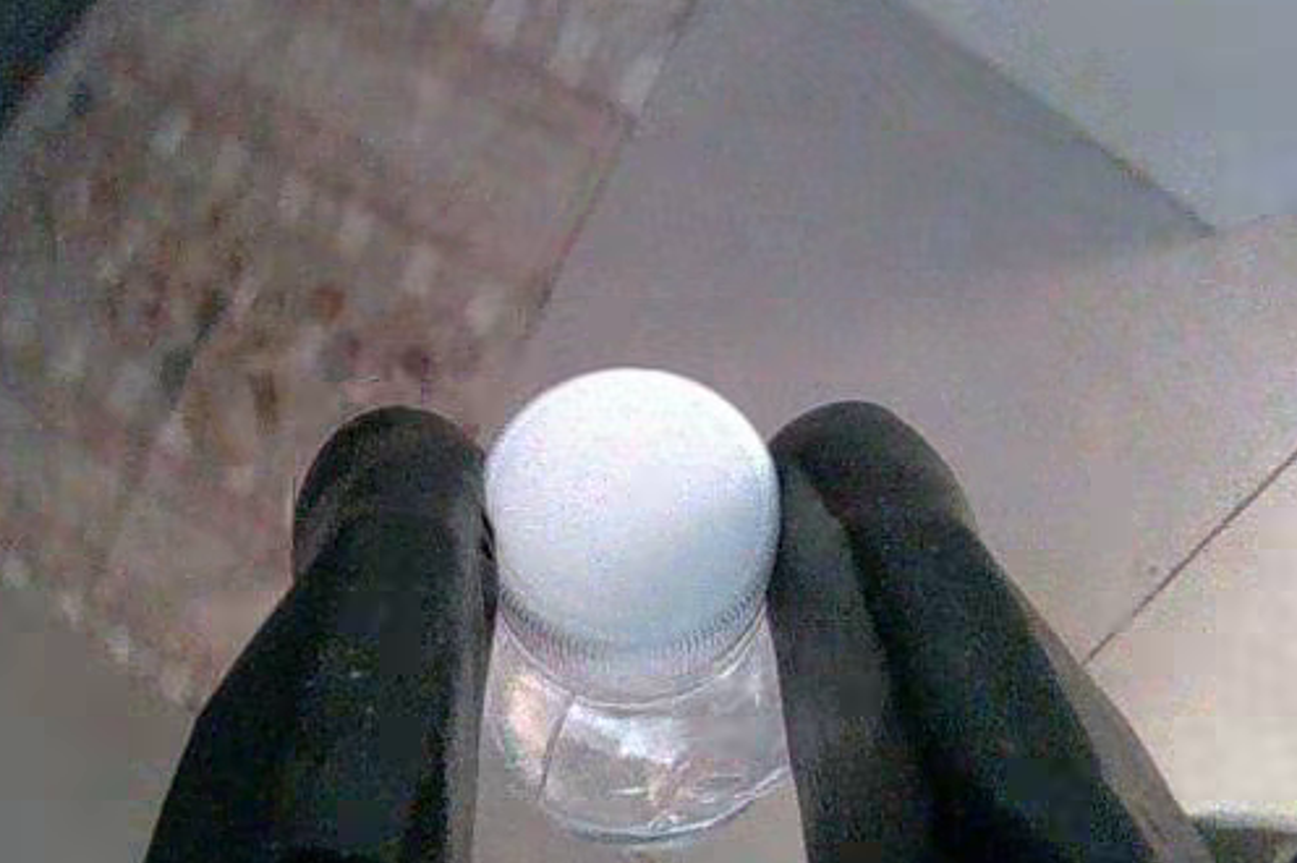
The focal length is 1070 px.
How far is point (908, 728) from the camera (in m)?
0.062
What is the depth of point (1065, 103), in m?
0.552
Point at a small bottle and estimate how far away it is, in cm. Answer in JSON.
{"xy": [631, 487], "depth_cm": 9.4}
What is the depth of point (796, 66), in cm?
61.2
